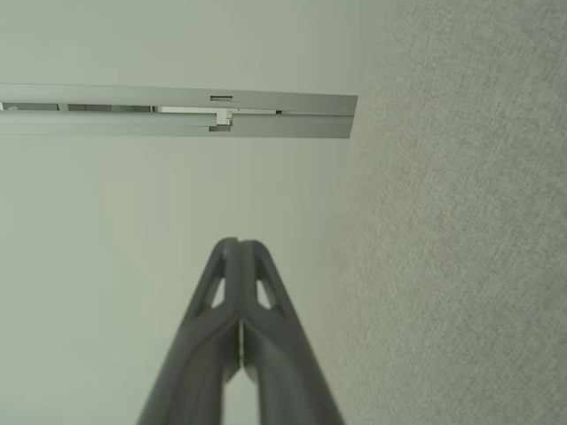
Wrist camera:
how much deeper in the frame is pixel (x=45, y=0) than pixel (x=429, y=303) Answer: About 15.2 cm.
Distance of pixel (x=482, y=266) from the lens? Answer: About 22.4 cm.
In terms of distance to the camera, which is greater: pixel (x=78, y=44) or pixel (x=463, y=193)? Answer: Pixel (x=78, y=44).
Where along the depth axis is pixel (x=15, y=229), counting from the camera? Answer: About 48.6 cm.
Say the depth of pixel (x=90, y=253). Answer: About 51.5 cm.
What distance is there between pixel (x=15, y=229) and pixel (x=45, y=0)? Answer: About 25.9 cm.
